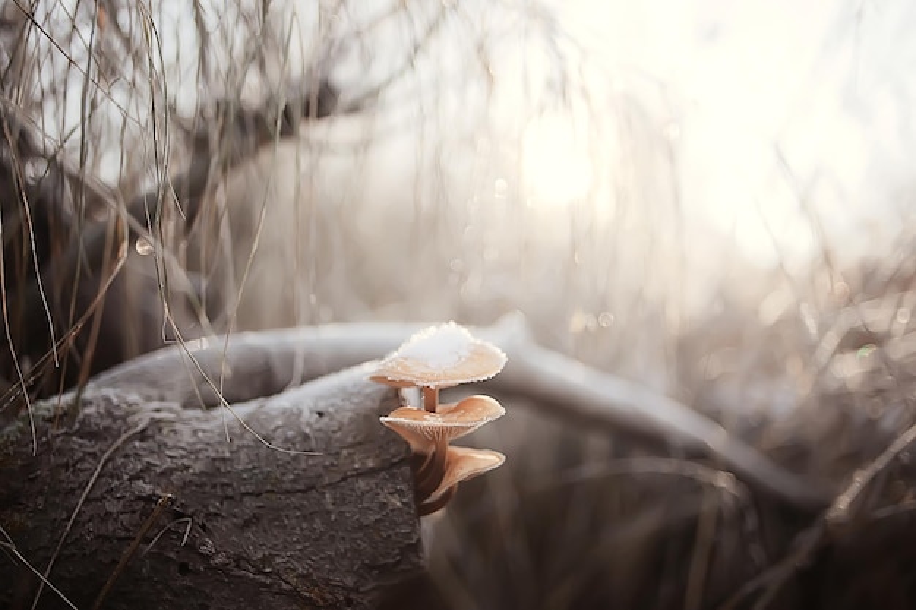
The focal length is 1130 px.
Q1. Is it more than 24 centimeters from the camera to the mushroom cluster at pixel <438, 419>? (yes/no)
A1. yes

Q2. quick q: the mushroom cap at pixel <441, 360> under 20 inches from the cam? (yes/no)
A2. yes

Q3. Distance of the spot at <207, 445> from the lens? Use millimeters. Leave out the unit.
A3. 390

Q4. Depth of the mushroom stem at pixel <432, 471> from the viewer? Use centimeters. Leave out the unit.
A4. 39

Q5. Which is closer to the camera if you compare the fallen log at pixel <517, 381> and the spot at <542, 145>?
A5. spot at <542, 145>

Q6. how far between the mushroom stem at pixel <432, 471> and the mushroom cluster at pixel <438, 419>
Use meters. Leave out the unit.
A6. 0.04

